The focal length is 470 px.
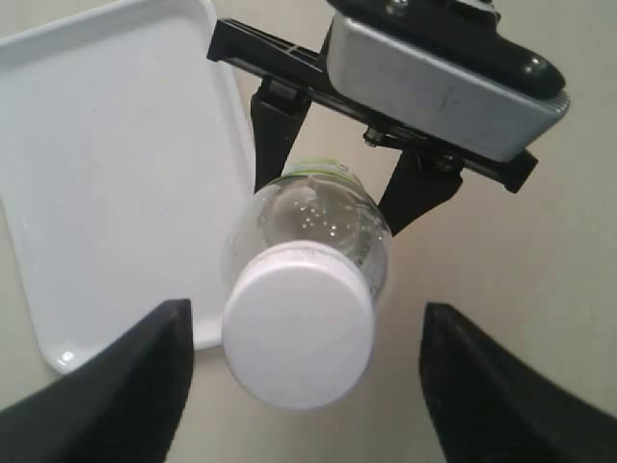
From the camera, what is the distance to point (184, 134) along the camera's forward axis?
360 millimetres

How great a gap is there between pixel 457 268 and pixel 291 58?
203 millimetres

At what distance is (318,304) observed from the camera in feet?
0.384

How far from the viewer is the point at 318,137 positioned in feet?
1.151

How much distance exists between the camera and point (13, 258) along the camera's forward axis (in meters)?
0.376

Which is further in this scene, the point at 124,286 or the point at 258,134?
the point at 124,286

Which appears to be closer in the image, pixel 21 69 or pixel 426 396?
pixel 426 396

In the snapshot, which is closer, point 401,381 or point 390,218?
point 390,218

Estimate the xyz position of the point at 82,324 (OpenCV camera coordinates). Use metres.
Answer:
(-0.174, 0.088, 0.370)

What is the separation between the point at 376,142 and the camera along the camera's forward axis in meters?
0.212

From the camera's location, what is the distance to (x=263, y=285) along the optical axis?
0.118 meters

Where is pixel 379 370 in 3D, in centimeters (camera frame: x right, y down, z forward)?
(5.3, 11.8, 34.9)

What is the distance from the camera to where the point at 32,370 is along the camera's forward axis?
1.235 ft

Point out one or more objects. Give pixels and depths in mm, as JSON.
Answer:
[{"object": "white bottle cap", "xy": [298, 322], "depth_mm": 117}, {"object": "white tray", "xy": [117, 164], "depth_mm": 366}]

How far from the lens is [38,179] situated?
1.222ft

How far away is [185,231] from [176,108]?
93 millimetres

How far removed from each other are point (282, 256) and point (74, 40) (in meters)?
0.330

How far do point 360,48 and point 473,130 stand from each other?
0.145 ft
